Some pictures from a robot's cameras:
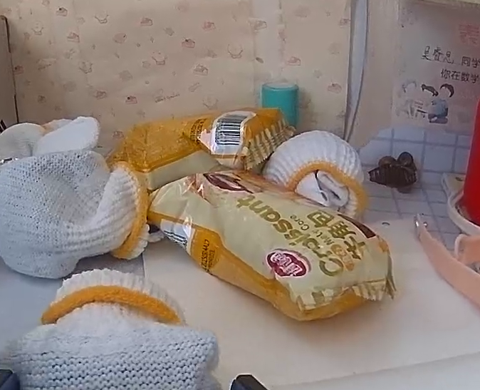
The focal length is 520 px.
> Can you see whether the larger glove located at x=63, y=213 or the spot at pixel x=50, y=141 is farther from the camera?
From the camera's viewpoint, the farther of the larger glove located at x=63, y=213 and the spot at pixel x=50, y=141 is the spot at pixel x=50, y=141.
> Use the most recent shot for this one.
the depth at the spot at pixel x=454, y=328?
The distance between the lens and the spot at pixel x=454, y=328 is 23 centimetres.
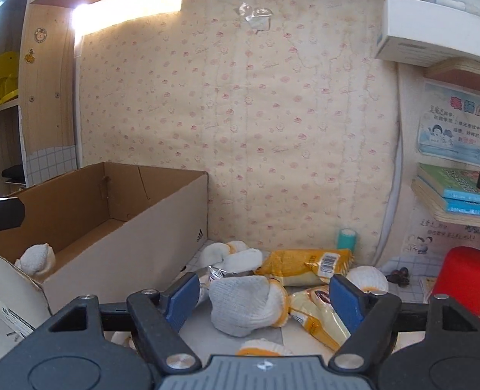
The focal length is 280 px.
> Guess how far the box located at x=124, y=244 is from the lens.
As far as I can tell, the box located at x=124, y=244 is 26 centimetres from the camera.
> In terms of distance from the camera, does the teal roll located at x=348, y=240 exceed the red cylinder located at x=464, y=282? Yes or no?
yes
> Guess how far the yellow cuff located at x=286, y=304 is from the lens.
As far as I can tell, the yellow cuff located at x=286, y=304 is 28 centimetres from the camera.
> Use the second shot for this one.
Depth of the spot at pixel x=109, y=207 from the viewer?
Looking through the camera, the spot at pixel x=109, y=207 is about 53 centimetres away.
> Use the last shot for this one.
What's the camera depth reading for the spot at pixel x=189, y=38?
The distance from the camera to the spot at pixel x=189, y=38 is 38 centimetres.
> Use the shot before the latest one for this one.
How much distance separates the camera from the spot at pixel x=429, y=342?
The distance from the camera to the spot at pixel x=429, y=342 comes out to 22 centimetres.
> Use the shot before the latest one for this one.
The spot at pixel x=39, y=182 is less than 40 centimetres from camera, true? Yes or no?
yes
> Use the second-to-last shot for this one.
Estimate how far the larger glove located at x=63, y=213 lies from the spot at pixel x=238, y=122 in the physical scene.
A string stretched from the spot at pixel x=238, y=122 to the larger glove located at x=63, y=213 would measure 11 centimetres.
